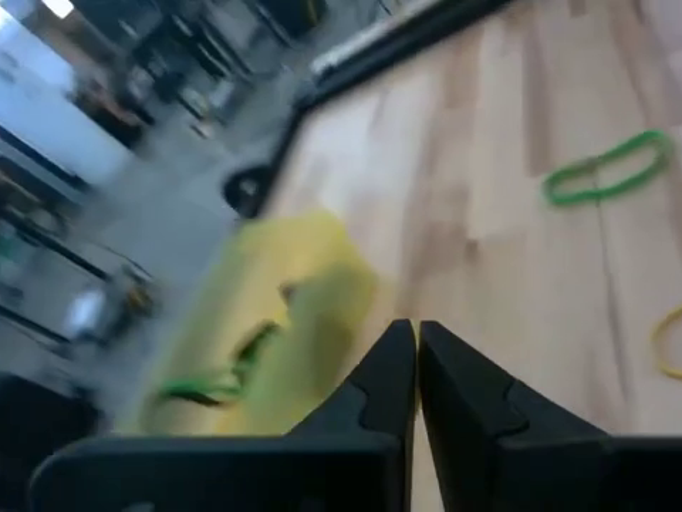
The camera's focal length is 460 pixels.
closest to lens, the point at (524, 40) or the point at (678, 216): The point at (678, 216)
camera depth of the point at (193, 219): 3.33 m
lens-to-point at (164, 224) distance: 3.71 m
